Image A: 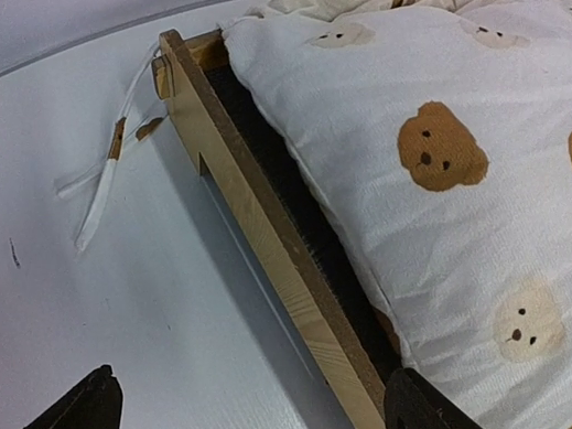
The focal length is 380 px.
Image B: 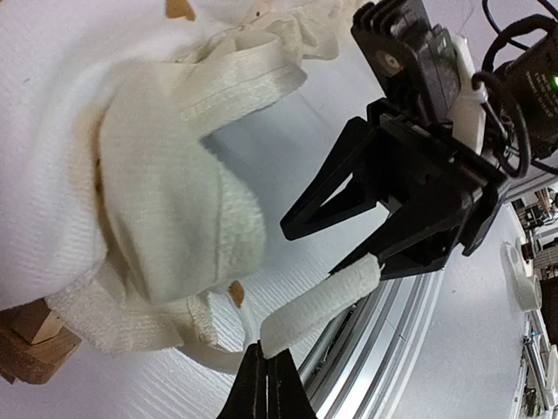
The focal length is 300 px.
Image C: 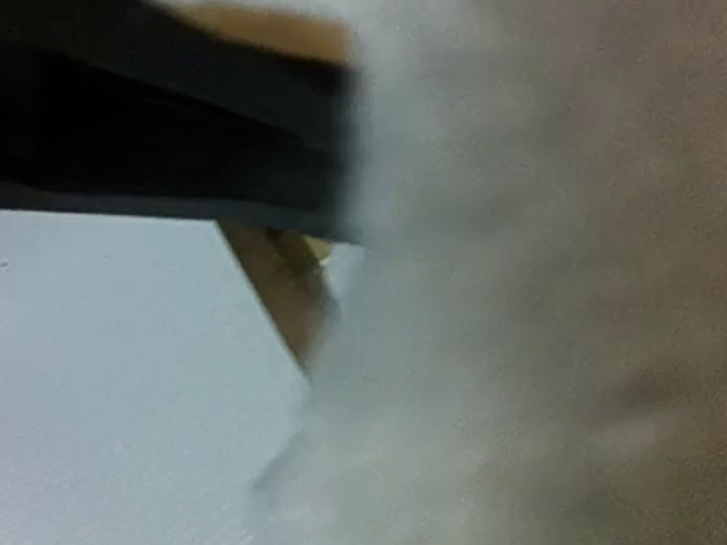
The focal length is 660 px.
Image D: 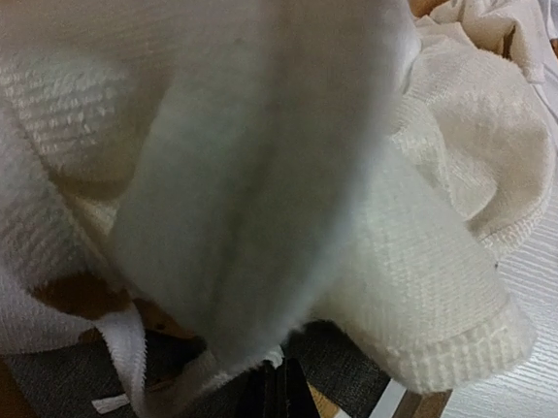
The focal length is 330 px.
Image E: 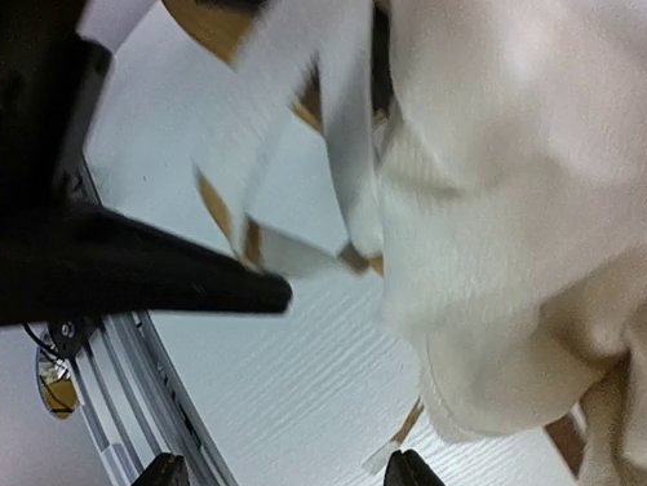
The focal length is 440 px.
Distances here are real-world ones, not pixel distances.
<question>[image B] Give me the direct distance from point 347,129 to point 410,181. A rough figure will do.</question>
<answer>Estimated: 5 cm.</answer>
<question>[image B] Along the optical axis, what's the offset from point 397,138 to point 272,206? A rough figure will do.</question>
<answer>by 11 cm</answer>
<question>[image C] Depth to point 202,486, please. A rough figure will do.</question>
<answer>23 cm or so.</answer>
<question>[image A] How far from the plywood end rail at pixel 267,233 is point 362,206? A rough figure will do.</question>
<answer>Around 5 cm.</answer>
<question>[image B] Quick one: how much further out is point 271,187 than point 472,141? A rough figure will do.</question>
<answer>It's 13 cm deeper.</answer>
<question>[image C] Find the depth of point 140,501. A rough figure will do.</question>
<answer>24 cm, roughly.</answer>
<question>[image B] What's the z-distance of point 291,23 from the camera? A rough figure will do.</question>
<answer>15 cm, roughly.</answer>
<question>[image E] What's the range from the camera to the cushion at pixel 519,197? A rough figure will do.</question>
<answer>9 cm or so.</answer>
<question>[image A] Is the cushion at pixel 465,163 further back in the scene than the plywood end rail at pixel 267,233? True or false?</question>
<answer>False.</answer>
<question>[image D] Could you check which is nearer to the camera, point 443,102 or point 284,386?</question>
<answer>Point 284,386.</answer>
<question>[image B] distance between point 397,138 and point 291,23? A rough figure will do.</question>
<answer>That's roughly 9 cm.</answer>
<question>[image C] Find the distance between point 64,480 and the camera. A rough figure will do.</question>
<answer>It's roughly 26 cm from the lens.</answer>
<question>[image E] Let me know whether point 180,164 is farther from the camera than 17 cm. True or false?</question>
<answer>True.</answer>
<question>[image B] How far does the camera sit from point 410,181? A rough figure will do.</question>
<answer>Roughly 16 cm from the viewpoint.</answer>
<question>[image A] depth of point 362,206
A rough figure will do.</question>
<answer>It's about 16 cm away.</answer>
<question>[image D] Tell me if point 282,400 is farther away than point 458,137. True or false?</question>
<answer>False.</answer>
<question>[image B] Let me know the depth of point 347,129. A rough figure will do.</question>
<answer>Roughly 17 cm.</answer>
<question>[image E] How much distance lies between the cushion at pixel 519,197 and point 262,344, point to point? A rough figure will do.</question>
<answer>Just about 23 cm.</answer>
